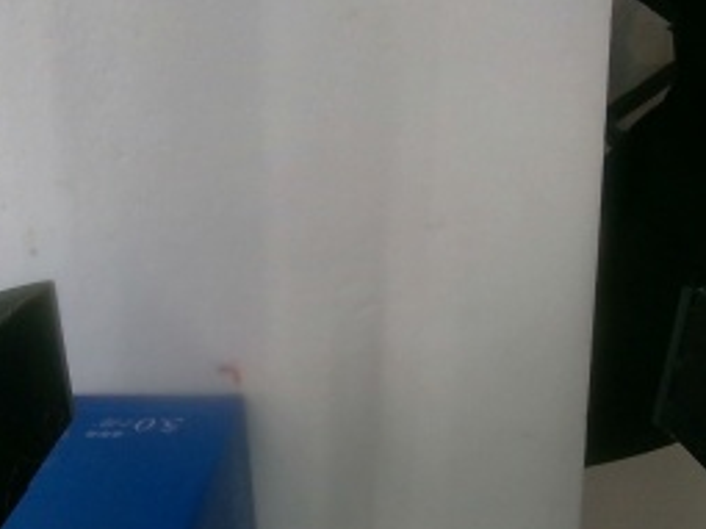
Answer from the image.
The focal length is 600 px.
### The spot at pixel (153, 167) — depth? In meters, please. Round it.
Roughly 0.22 meters.

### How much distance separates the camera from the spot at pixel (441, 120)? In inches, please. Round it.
9 inches or so.

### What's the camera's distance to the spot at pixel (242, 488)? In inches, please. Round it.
It's about 9 inches away.

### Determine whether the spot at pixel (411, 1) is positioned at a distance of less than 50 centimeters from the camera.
Yes.

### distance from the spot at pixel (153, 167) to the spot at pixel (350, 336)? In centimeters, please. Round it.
Roughly 10 centimeters in a straight line.

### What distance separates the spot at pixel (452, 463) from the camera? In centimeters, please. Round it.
The spot at pixel (452, 463) sits about 25 centimeters away.

